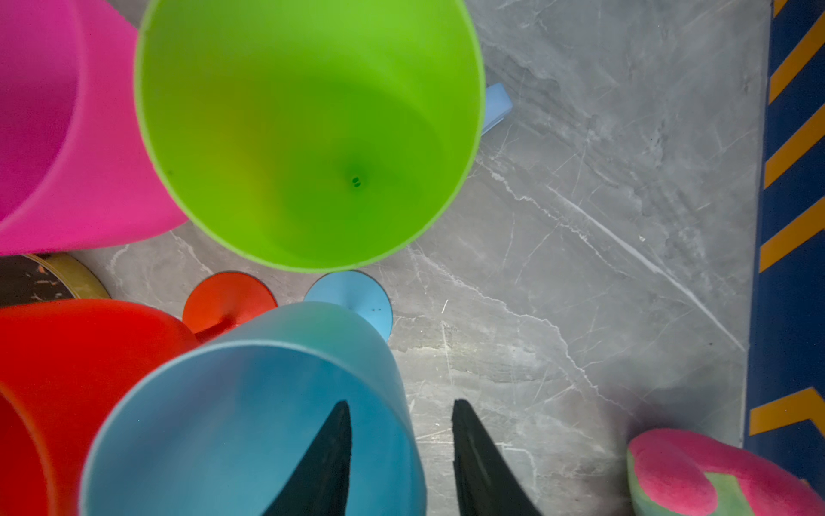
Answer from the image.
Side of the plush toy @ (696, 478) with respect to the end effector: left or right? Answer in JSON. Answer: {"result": "right"}
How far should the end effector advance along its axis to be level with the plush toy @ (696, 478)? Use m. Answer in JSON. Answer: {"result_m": 0.046}
